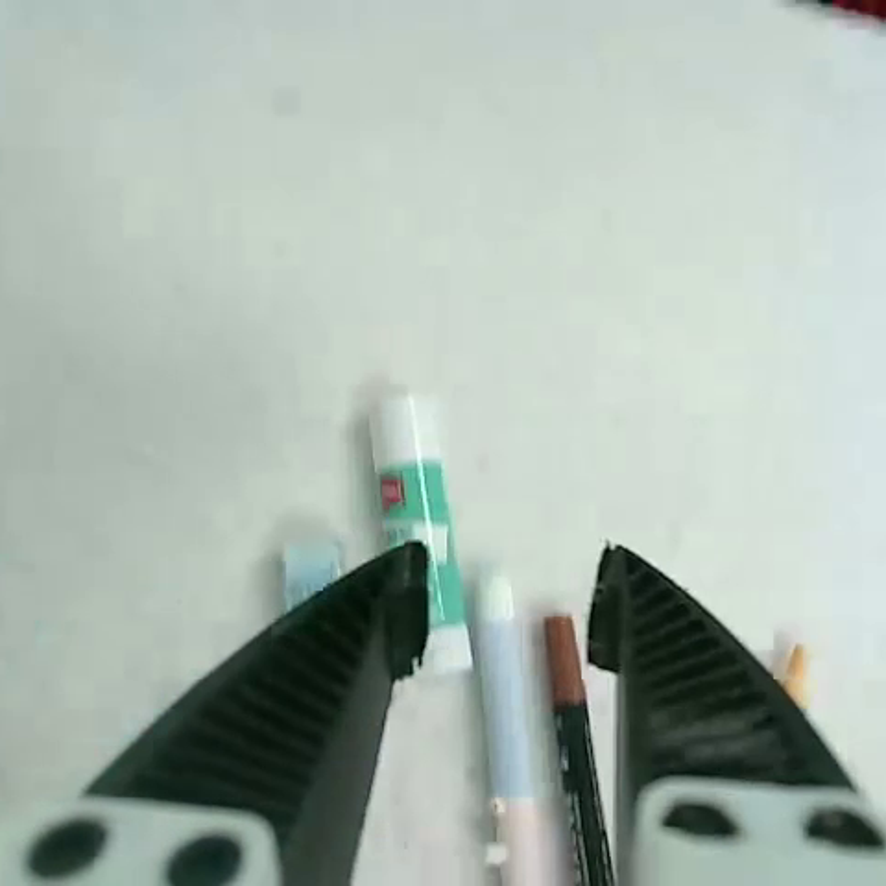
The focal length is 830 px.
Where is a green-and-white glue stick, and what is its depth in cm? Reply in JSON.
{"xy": [407, 438], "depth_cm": 28.5}
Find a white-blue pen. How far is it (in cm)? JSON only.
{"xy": [525, 844], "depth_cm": 26.6}
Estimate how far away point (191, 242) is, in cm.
29.6
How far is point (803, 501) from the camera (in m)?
0.32
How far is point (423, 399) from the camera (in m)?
0.30
